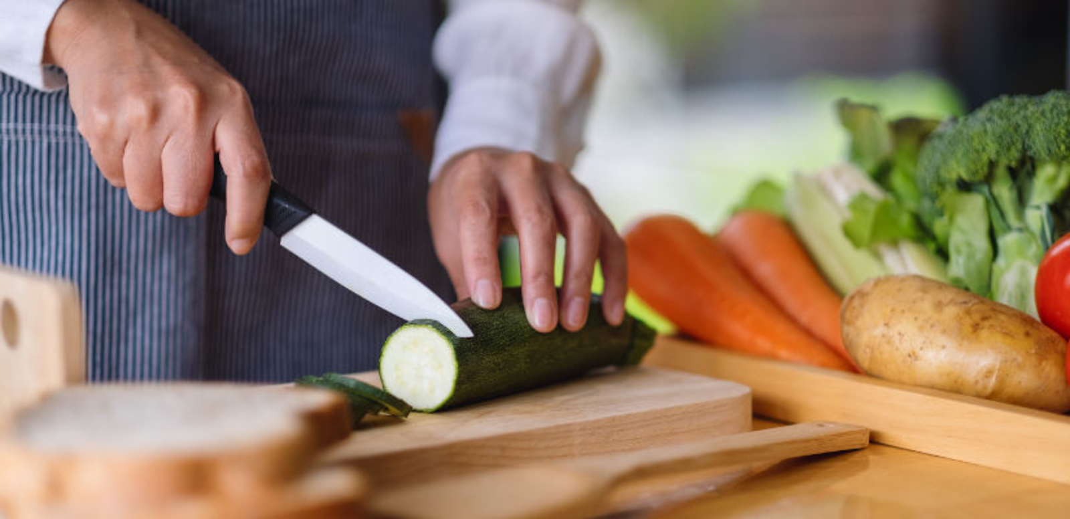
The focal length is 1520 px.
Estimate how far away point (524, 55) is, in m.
1.005
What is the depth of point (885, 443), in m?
0.805
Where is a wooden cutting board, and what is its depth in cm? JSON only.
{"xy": [548, 424], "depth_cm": 74.1}
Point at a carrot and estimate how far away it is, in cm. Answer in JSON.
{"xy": [714, 294], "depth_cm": 96.4}
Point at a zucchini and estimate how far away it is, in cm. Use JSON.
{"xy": [501, 353], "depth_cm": 78.9}
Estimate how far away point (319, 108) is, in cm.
96.3
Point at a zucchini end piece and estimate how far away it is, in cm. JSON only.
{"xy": [420, 365], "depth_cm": 77.1}
